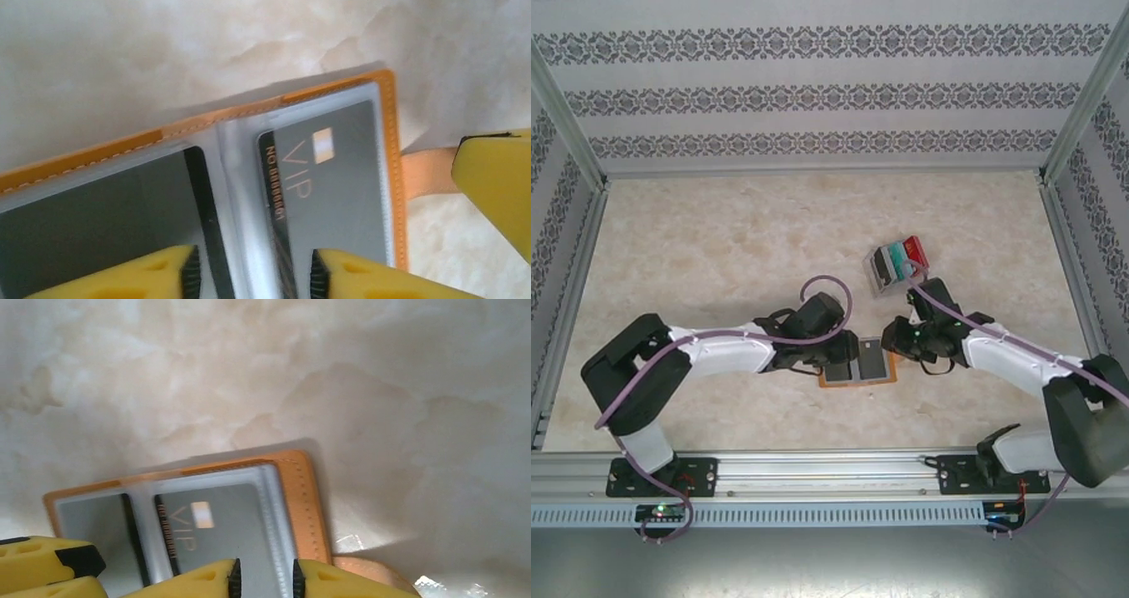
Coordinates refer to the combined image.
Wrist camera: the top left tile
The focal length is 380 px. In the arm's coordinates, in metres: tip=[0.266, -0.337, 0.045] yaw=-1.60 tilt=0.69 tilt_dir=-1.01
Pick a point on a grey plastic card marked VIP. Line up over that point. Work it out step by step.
Grey plastic card marked VIP: at (336, 174)
Where the gripper would land: (215, 239)
Error right in the picture ~ 0.048 m
Error up in the picture ~ 0.014 m
Picture right, in the arm's axes = (cos(yaw), sin(yaw)) = (cos(-1.60), sin(-1.60)) = (-0.029, -1.000)
Picture up, in the arm's axes = (-sin(yaw), cos(yaw)) = (1.000, -0.029)
Move = error right * picture right + error up * picture up = 0.048 * (-0.029, -1.000) + 0.014 * (1.000, -0.029) = (0.013, -0.048) m
New position = tip + move = (0.266, -0.337) + (0.013, -0.048) = (0.279, -0.385) m
Distance to move = sqrt(0.013**2 + (-0.048)**2) = 0.050 m
Already lined up (within 0.02 m)? 0.050 >= 0.02, so no
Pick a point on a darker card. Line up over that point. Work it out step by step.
Darker card: at (96, 226)
Where the gripper would land: (215, 239)
Error right in the picture ~ -0.032 m
Error up in the picture ~ 0.009 m
Picture right, in the arm's axes = (cos(yaw), sin(yaw)) = (cos(-1.60), sin(-1.60)) = (-0.029, -1.000)
Picture up, in the arm's axes = (-sin(yaw), cos(yaw)) = (1.000, -0.029)
Move = error right * picture right + error up * picture up = -0.032 * (-0.029, -1.000) + 0.009 * (1.000, -0.029) = (0.010, 0.032) m
New position = tip + move = (0.266, -0.337) + (0.010, 0.032) = (0.276, -0.305) m
Distance to move = sqrt(0.010**2 + 0.032**2) = 0.034 m
Already lined up (within 0.02 m)? 0.034 >= 0.02, so no
